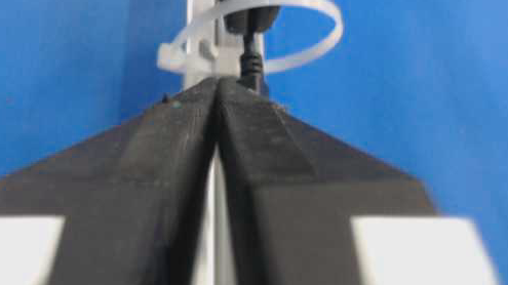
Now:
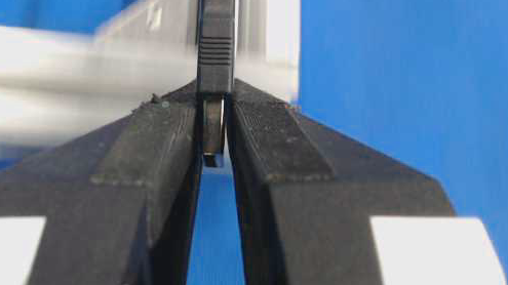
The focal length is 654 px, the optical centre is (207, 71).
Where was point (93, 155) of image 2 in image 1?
on the gripper
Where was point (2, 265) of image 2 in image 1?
on the gripper
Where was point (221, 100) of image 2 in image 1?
moved
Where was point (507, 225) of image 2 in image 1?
out of view
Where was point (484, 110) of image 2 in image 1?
out of view
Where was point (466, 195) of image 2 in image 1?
out of view
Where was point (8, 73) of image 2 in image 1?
out of view
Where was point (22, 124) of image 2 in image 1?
out of view
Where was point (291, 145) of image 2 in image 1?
on the gripper
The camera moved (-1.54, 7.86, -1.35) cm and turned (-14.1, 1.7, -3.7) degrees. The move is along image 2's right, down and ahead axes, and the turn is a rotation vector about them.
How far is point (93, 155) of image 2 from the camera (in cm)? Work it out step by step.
In image 1: it moves with the camera, so can't triangulate
Estimated depth ≈ 8.8 cm
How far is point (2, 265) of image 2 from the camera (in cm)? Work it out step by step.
In image 1: it moves with the camera, so can't triangulate
Estimated depth ≈ 6.3 cm
